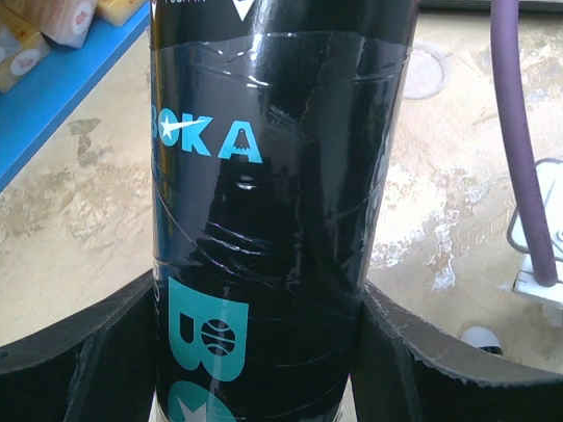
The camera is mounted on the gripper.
estimated 3D distance, the spot at pixel (226, 299) to the long black tube at pixel (273, 165): 33 mm.
Euclidean the spot at pixel (419, 97)–the spot at pixel (180, 5): 352 mm.
3D distance between the spot at pixel (228, 7) and the spot at pixel (387, 28): 33 mm.
the spot at pixel (241, 120) z distance from camera: 81 mm.
range to the long black tube at pixel (273, 165): 83 mm.
